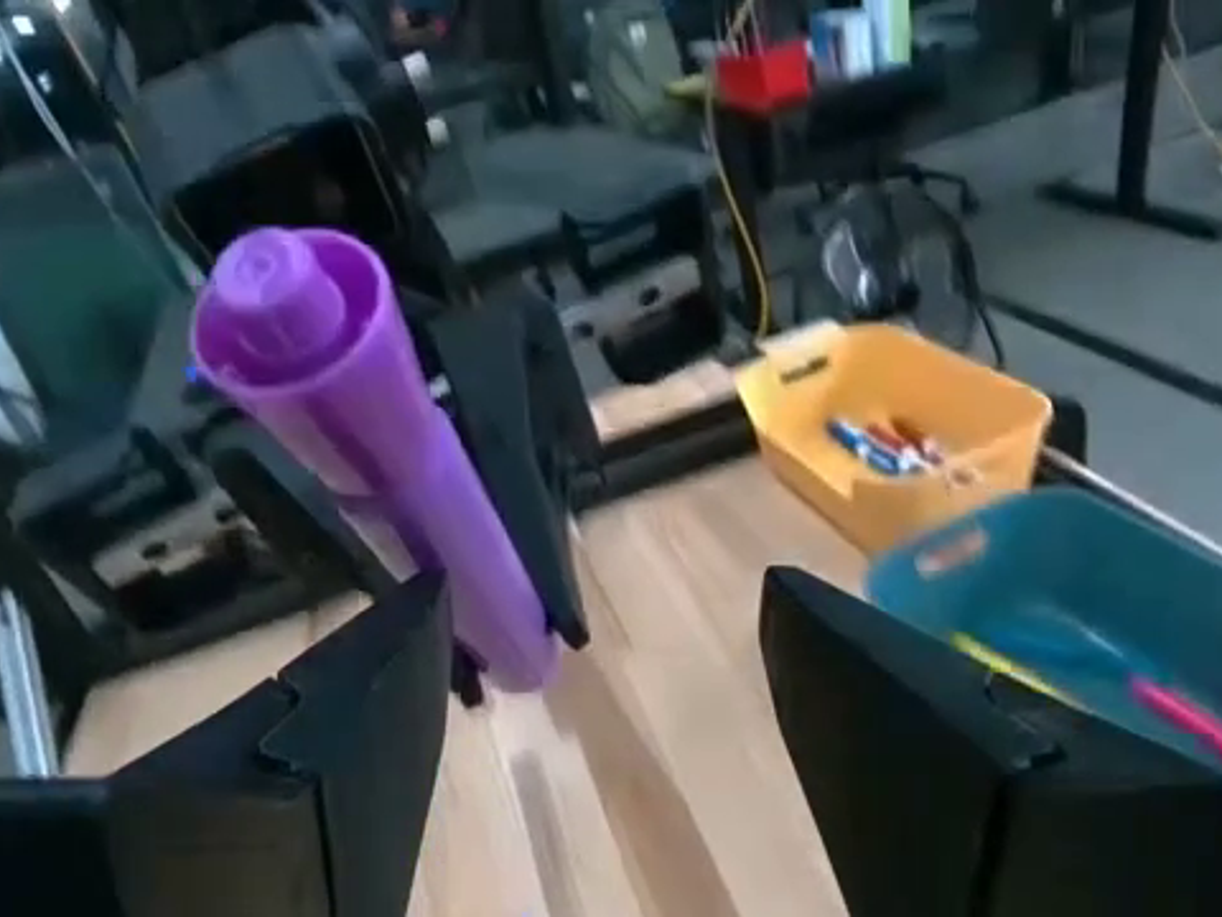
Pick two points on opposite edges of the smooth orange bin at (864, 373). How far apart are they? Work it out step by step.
Physical span ≈ 17.0 cm
Edges: (775, 470), (998, 372)
Span in pixels = √((998 - 775)² + (470 - 372)²) = 244 px
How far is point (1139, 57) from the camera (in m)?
2.781
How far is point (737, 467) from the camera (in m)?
0.710
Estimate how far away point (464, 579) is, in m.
0.128
